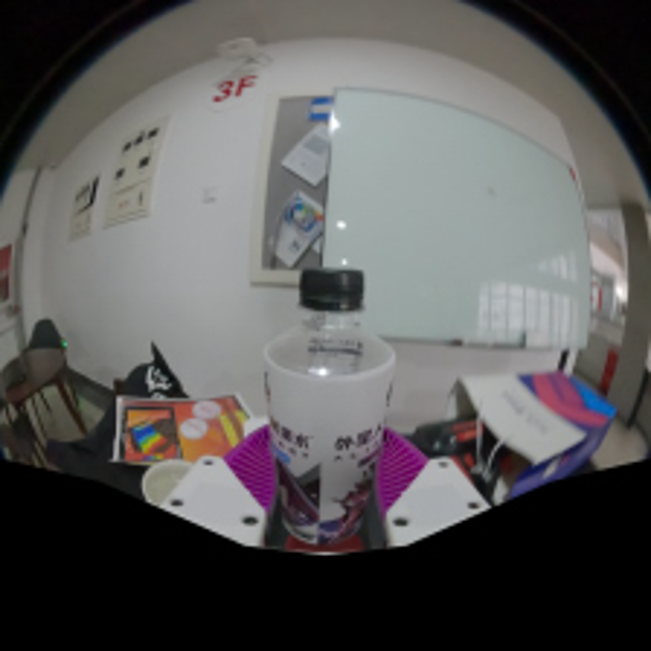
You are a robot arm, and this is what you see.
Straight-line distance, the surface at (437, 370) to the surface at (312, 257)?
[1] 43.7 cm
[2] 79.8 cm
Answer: 2
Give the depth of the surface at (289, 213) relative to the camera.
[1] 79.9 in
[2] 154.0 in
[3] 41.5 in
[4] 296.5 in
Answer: 3
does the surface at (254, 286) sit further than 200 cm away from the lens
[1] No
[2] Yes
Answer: 1
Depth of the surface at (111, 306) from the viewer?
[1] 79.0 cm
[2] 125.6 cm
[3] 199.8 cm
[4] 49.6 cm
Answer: 2
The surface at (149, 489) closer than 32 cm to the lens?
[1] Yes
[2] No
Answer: 1
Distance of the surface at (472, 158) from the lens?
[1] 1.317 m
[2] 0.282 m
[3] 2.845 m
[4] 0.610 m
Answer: 4
